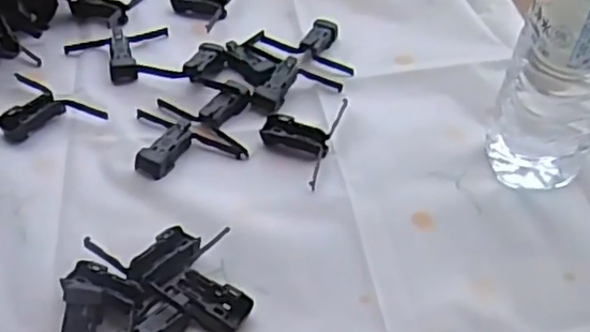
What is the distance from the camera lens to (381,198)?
447 millimetres

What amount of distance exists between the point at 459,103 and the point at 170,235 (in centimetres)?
24.9

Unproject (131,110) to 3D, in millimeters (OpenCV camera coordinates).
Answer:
(-119, -40, 491)

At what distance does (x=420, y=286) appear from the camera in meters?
0.401

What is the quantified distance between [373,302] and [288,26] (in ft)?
0.919

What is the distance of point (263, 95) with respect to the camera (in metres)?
0.503

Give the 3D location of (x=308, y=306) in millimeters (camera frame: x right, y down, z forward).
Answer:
(8, 81, 385)

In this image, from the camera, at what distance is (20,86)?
0.500 meters

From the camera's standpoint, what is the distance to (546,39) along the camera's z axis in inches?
15.54

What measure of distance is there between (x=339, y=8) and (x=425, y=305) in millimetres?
309

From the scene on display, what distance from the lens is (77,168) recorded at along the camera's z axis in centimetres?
44.8

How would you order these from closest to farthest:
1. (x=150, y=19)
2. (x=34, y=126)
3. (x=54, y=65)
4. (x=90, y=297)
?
(x=90, y=297) < (x=34, y=126) < (x=54, y=65) < (x=150, y=19)

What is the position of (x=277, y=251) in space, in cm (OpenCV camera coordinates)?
(-1.1, 5.2, 41.2)

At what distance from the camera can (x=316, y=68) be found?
0.540 m

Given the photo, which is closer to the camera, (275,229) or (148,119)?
(275,229)

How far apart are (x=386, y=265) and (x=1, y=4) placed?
14.10 inches

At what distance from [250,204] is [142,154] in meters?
0.079

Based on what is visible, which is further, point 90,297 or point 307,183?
point 307,183

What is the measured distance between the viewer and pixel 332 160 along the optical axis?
0.469 m

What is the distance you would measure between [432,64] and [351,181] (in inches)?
5.81

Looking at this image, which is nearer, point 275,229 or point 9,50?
point 275,229

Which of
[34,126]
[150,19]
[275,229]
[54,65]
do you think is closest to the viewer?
[275,229]

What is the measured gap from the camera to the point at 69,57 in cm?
53.3
